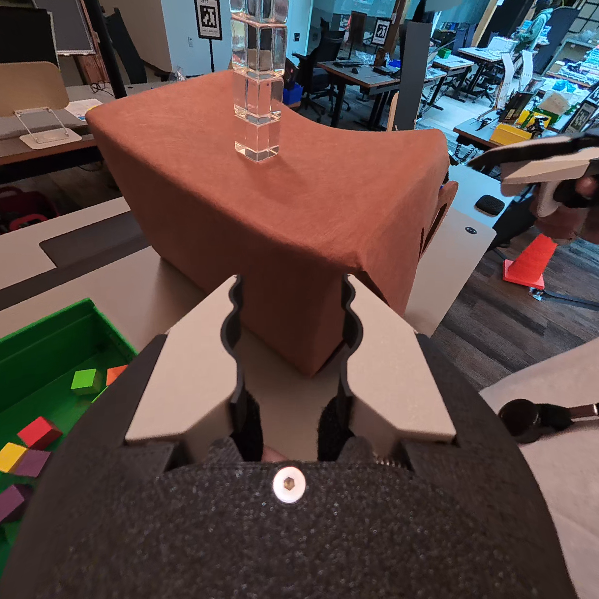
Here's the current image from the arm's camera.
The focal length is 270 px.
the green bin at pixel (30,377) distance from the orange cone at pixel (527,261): 2.961 metres
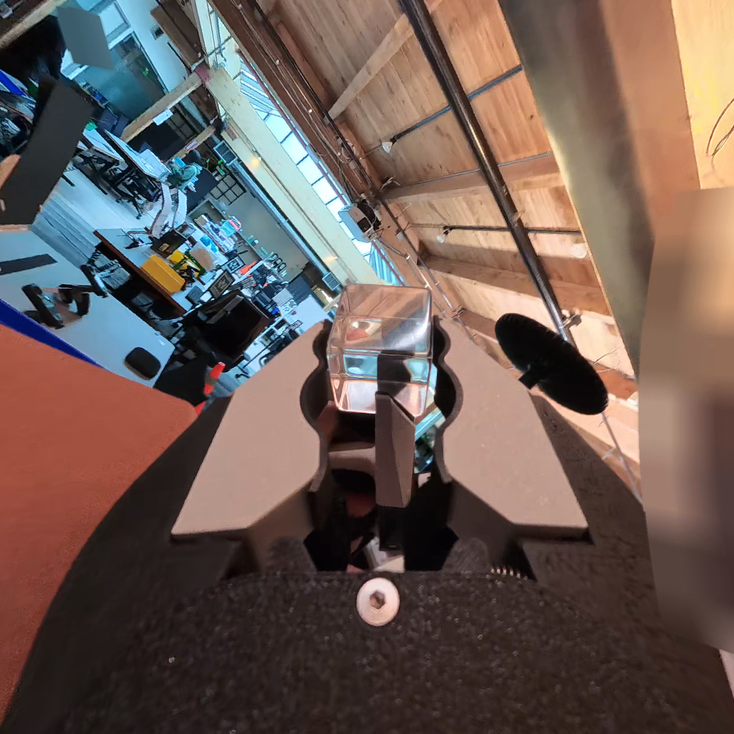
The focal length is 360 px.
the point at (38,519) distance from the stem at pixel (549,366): 1.087 metres
